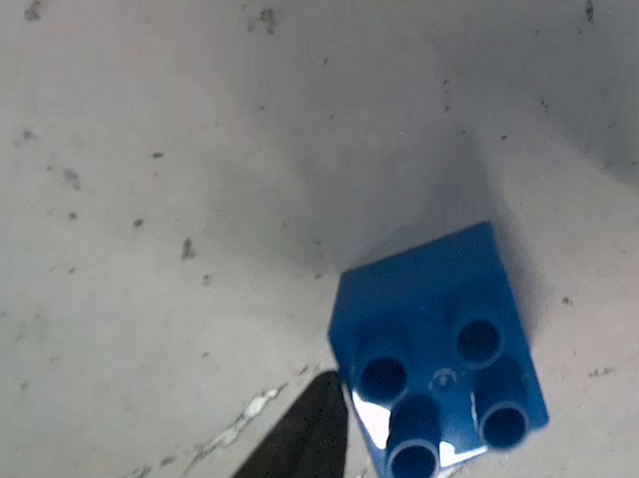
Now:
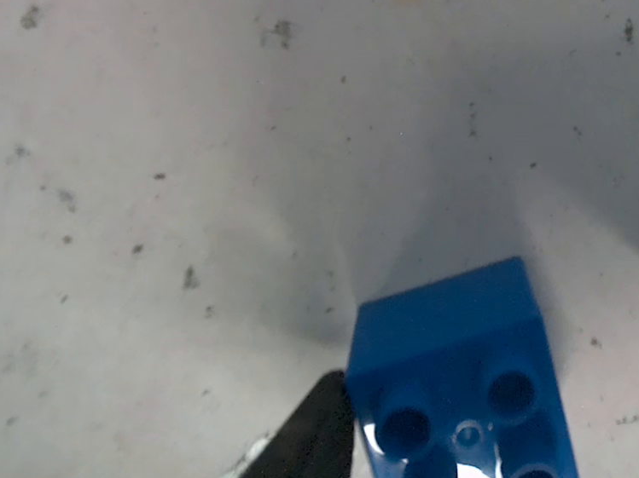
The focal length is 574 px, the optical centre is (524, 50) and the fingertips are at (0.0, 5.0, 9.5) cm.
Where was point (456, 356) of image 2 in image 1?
[428, 309]
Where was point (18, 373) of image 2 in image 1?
[30, 341]
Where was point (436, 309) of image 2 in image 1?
[415, 271]
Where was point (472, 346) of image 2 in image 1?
[442, 299]
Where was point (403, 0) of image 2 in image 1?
out of view
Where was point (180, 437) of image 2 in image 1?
[182, 397]
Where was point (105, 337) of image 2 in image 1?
[111, 306]
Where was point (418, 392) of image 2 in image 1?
[394, 343]
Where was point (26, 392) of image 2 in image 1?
[38, 358]
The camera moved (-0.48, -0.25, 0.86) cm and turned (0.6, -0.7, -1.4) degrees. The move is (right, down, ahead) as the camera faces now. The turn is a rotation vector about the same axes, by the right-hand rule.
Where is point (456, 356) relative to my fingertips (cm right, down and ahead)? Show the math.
In image 1: (428, 309)
Lens distortion: small
Without the rotation = (428, 309) rotated by (-0.6, 0.7, 1.4) degrees = (428, 313)
Disparity in y = 313 - 356 = -43 px
Pixels from centre = 313 - 50 = 263 px
Depth = (focal length * move down - pixels from centre * move ahead) / disparity = (574 * (-0.25) - 263 * 0.86) / (-43) = (-143.5 - 226.18) / (-43) = -369.68 / (-43) = 8.6 cm
Right of the camera: about -1.0 cm
Down from the camera: about 4.3 cm
From the fingertips = (right, down, depth) - fingertips = (-1.0, 4.3, 8.6) - (0.0, 5.0, 9.5) = (-1.0, -0.7, -0.9) cm
Between the fingers? maybe
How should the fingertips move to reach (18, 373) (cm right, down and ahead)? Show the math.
In image 1: (30, 341)
Lens distortion: small
Without the rotation = (30, 341) rotated by (-0.6, 0.7, 1.4) degrees = (33, 333)
Disparity in y = 333 - 373 = -40 px
Pixels from centre = 333 - 50 = 283 px
Depth = (focal length * move down - pixels from centre * move ahead) / disparity = (574 * (-0.25) - 283 * 0.86) / (-40) = (-143.5 - 243.38) / (-40) = -386.88 / (-40) = 9.7 cm
Right of the camera: about -8.6 cm
Down from the camera: about 5.1 cm
From the fingertips = (right, down, depth) - fingertips = (-8.6, 5.1, 9.7) - (0.0, 5.0, 9.5) = (-8.6, 0.1, 0.2) cm
Between the fingers? no
